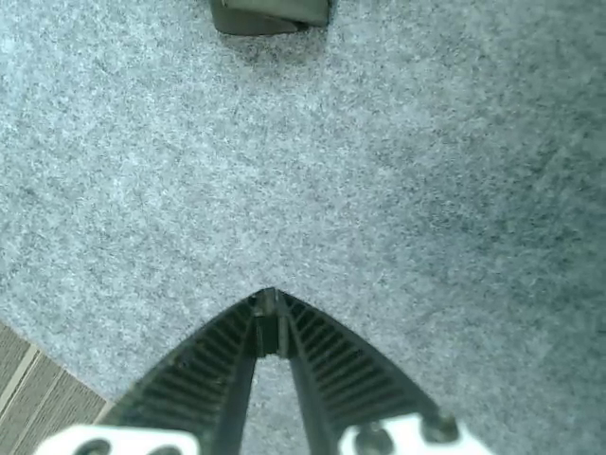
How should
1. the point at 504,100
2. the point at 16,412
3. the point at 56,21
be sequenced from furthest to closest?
the point at 16,412, the point at 56,21, the point at 504,100

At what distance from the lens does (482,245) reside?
20.6 centimetres

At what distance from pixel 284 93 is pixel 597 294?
0.583ft

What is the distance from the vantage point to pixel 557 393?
8.13 inches

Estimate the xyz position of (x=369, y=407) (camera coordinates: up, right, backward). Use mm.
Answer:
(-35, 13, -83)

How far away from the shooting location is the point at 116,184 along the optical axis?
0.233m

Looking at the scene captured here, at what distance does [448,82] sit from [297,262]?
0.113 meters

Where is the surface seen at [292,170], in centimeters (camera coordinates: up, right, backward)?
(3.0, -0.5, -21.7)

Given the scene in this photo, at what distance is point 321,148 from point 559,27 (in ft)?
0.389

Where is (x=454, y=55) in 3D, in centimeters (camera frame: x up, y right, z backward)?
(8.0, 7.2, -20.0)

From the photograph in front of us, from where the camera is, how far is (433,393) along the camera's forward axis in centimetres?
21.7

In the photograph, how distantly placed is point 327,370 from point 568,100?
0.176 m

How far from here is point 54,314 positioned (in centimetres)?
24.8

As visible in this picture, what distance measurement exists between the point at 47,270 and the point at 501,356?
0.814ft

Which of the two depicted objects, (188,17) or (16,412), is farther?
(16,412)

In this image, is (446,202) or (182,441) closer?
(182,441)

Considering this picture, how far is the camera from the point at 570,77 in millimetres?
192

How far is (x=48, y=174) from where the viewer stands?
0.239 metres

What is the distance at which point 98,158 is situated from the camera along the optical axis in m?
0.233

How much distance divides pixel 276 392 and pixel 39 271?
15.2 centimetres

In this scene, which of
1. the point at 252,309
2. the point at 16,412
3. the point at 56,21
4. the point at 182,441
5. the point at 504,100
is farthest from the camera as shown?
the point at 16,412

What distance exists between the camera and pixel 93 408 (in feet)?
3.405
